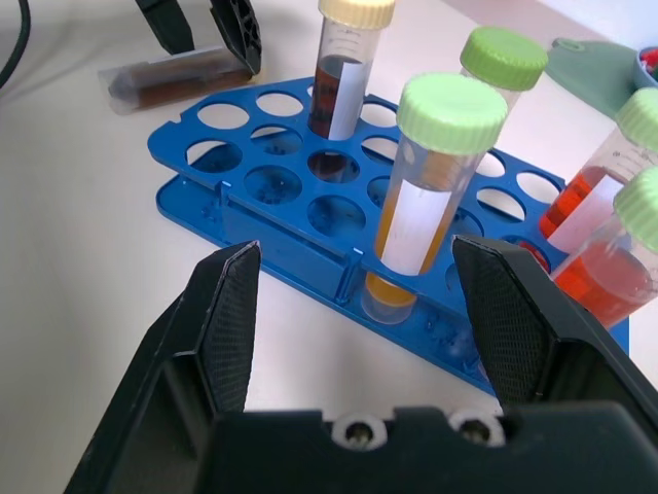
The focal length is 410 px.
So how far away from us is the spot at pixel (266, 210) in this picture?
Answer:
Approximately 180 mm
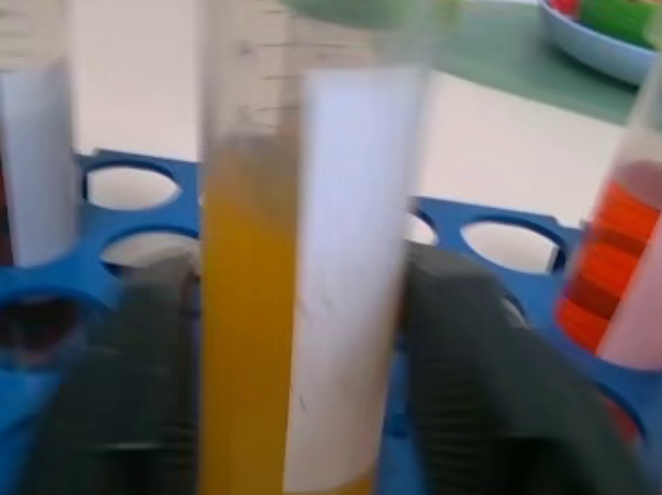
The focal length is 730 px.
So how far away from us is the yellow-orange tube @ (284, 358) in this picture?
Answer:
Approximately 91 mm
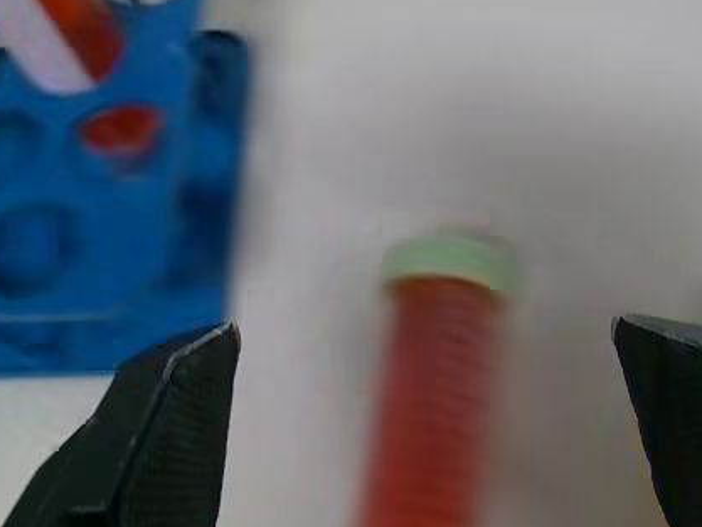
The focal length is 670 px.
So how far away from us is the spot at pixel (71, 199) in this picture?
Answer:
Approximately 173 mm
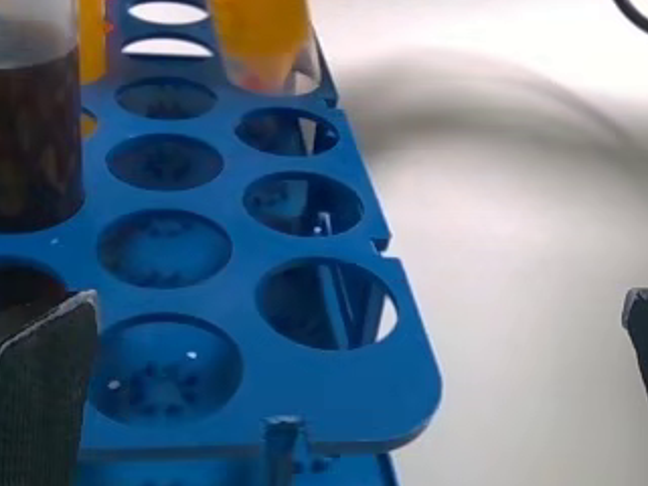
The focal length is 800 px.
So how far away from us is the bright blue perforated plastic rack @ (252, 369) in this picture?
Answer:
Approximately 141 mm
